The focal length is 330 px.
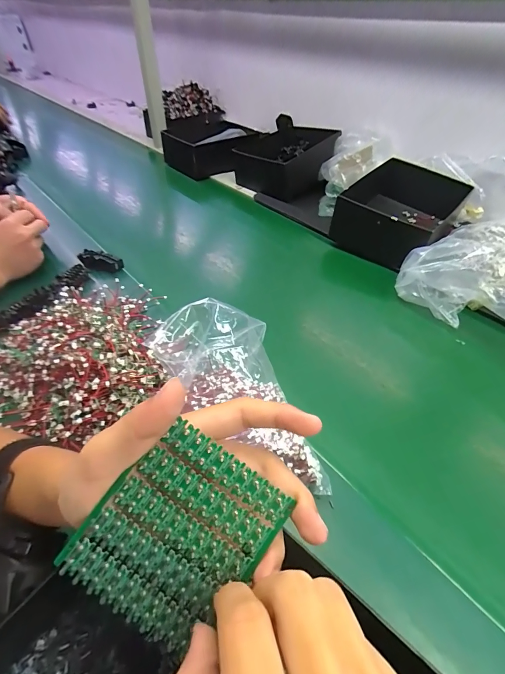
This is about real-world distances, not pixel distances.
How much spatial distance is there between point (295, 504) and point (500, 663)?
0.800ft

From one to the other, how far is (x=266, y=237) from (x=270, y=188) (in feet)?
0.728

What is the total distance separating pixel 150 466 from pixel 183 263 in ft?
3.694

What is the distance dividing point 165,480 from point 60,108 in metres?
2.119

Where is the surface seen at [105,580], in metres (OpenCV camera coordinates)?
(-0.070, 0.117, 0.159)

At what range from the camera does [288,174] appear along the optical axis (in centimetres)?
85.8

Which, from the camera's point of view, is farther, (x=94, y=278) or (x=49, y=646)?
(x=94, y=278)

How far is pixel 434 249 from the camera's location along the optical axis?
1.736 ft

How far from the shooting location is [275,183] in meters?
0.874

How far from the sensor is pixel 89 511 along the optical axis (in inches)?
6.40

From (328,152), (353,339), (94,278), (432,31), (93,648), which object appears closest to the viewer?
(93,648)

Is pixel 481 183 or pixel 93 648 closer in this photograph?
pixel 93 648

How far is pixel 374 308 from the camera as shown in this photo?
63.3 cm

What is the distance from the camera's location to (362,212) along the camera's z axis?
0.591 metres

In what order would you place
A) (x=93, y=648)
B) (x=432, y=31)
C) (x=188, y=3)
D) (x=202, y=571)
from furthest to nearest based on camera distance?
(x=188, y=3) > (x=432, y=31) > (x=93, y=648) > (x=202, y=571)

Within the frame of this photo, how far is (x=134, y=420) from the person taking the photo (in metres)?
0.156

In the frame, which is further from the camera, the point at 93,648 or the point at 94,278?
the point at 94,278

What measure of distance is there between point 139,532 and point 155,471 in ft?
0.099

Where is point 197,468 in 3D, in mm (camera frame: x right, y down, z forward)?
(-28, 67, 171)

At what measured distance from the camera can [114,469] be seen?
15.9 centimetres

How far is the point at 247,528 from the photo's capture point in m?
0.171

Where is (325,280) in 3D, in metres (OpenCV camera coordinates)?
(0.147, -0.113, 0.669)

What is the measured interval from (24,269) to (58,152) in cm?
136.4
